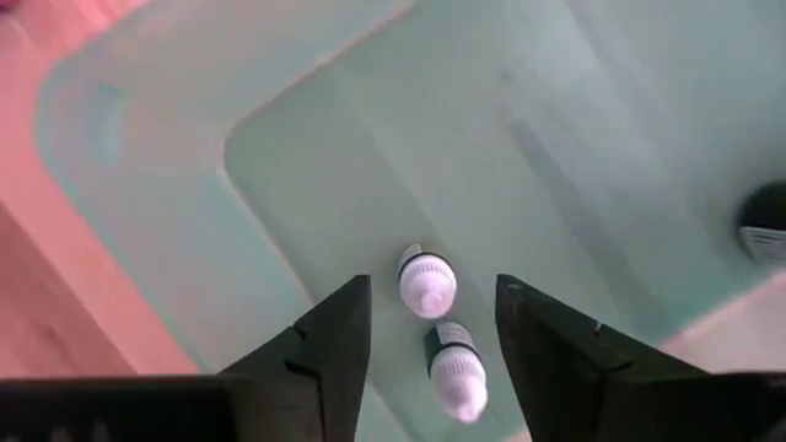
Question: What's the camera depth reading for the translucent teal plastic bin? A rough figure will do.
Answer: 15 centimeters

Question: How far apart, point to point, are the translucent teal plastic bin seen at (547,134) and the small bottle seen at (457,373)? A rough figure will do.
Answer: 10 centimeters

Question: Would the small bottle seen at (457,373) go between two walls 4 centimeters apart? Yes or no?
Answer: Yes

